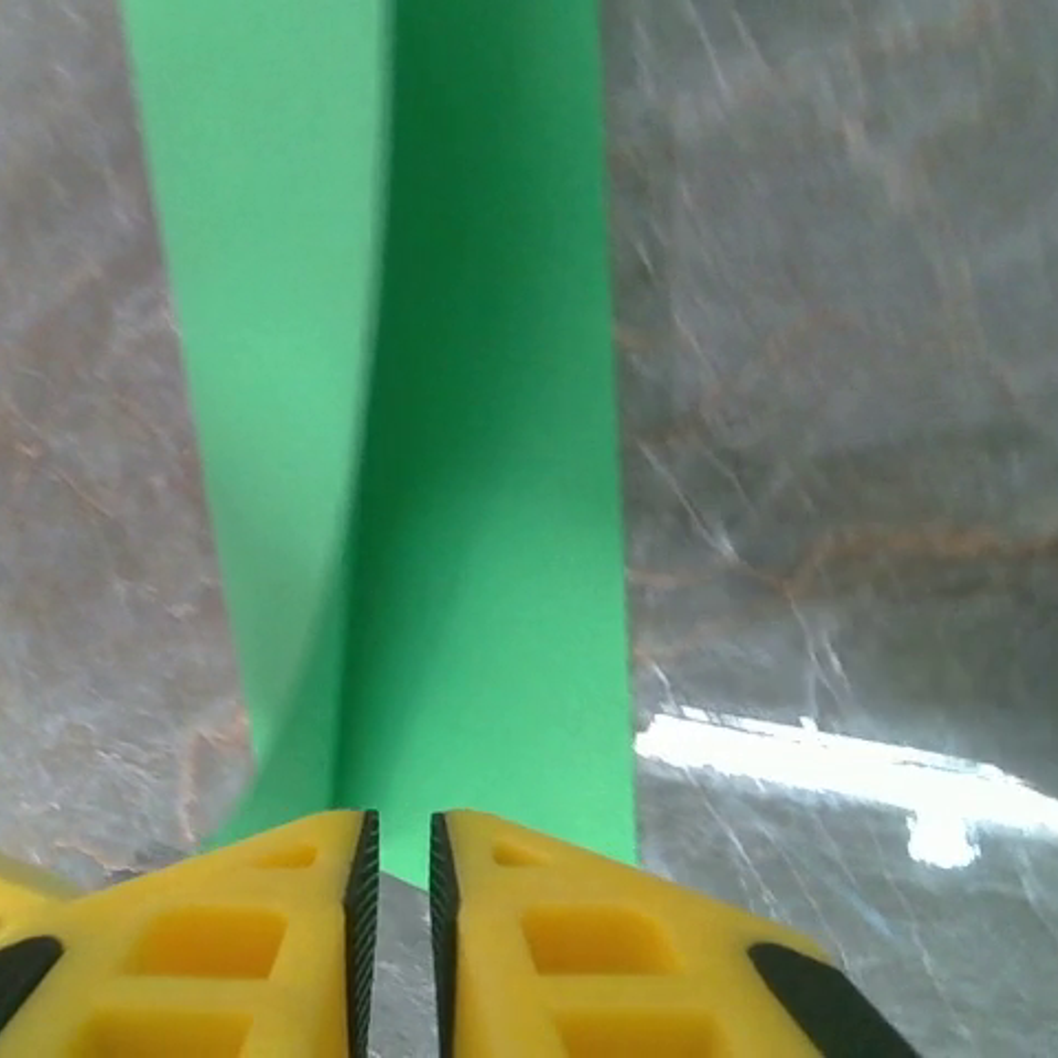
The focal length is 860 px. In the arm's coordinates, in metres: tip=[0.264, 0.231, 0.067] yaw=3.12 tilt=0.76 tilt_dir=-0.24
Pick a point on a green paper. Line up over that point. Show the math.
Green paper: at (430, 627)
Spot straight below the gripper: (632, 685)
Gap right in the image: about -0.039 m
Gap up in the image: about -0.002 m
Image right, in the arm's axes = (cos(yaw), sin(yaw)) = (cos(3.12), sin(3.12)) = (-1.000, 0.022)
Image up, in the arm's axes = (-sin(yaw), cos(yaw)) = (-0.022, -1.000)
Move = gap right * image right + gap up * image up = -0.039 * (-1.000, 0.022) + (-0.002) * (-0.022, -1.000) = (0.039, 0.001) m
Target = tip + move = (0.264, 0.231) + (0.039, 0.001) = (0.303, 0.232) m
Distance to move = sqrt(0.039^2 + 0.001^2) = 0.039 m
Lined up to begin with (within 0.02 m)? 0.039 >= 0.02, so no
